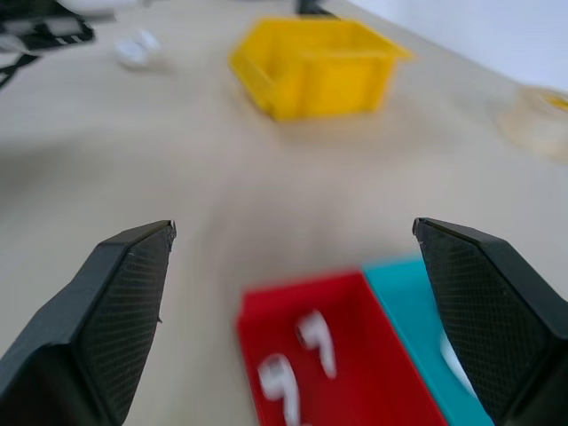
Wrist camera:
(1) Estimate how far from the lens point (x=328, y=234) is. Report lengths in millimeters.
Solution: 281 millimeters.
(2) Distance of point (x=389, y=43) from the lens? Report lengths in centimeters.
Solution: 42.9 centimeters.
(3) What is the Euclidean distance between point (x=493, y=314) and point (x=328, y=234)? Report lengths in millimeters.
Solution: 214 millimeters.
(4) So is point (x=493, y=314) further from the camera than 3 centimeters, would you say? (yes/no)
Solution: Yes.
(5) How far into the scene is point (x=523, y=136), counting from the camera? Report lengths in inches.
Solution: 17.4 inches.
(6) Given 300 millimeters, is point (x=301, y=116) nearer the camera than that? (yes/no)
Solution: No.
